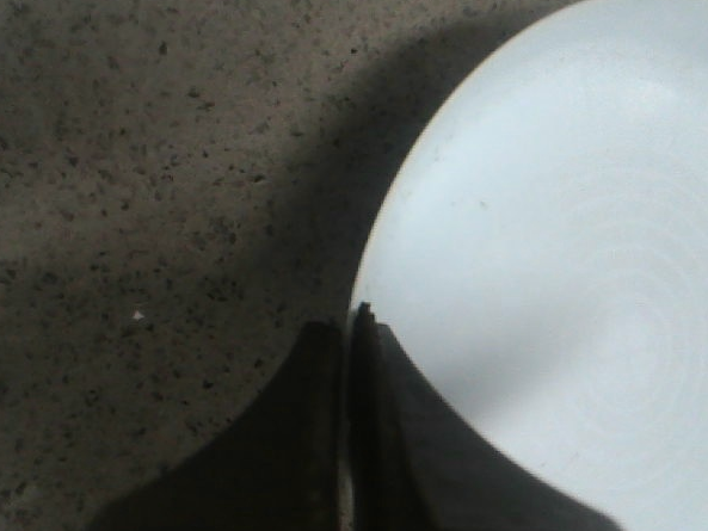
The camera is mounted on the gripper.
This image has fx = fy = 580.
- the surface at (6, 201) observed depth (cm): 13.7
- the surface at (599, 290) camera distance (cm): 17.6
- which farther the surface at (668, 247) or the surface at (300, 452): surface at (668, 247)
